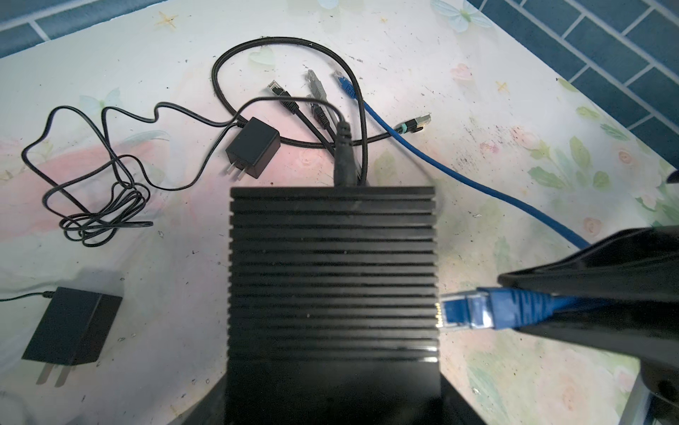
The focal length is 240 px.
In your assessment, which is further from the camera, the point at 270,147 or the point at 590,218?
the point at 590,218

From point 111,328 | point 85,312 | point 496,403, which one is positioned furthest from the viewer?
point 496,403

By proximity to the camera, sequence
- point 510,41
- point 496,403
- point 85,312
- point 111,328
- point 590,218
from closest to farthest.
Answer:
point 85,312
point 111,328
point 496,403
point 590,218
point 510,41

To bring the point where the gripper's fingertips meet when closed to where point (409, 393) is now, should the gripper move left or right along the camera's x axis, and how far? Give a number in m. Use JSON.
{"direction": "right", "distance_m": 0.025}

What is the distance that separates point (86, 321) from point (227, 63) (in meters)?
0.31

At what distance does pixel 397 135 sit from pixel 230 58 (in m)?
0.24

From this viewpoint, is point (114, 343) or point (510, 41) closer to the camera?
point (114, 343)

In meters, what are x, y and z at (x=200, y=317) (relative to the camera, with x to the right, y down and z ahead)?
(-0.117, 0.071, 0.214)

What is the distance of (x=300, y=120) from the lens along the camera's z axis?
0.980 ft

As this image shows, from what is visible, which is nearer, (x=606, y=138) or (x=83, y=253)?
(x=83, y=253)

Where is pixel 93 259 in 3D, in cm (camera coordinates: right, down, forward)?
(-21.7, 2.2, 21.8)

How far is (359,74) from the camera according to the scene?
0.34 m

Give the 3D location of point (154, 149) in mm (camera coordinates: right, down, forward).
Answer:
(-192, -85, 260)

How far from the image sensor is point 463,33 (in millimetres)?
402

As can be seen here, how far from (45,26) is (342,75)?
379 mm

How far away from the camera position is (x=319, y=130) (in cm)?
28.3

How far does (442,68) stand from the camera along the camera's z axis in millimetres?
366

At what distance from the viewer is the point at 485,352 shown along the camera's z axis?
0.24 meters

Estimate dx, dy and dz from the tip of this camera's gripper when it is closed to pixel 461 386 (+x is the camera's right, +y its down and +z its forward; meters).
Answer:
(0.125, 0.085, 0.130)

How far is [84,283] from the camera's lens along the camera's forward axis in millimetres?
211

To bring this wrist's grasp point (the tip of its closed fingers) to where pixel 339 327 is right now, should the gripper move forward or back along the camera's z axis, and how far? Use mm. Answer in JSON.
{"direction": "back", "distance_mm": 21}

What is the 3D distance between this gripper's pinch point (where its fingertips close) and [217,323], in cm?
15.9

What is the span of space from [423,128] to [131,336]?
0.38m

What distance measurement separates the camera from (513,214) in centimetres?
29.5

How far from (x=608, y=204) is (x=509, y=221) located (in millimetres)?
162

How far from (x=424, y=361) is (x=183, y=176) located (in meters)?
0.28

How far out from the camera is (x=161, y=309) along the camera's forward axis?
8.35 inches
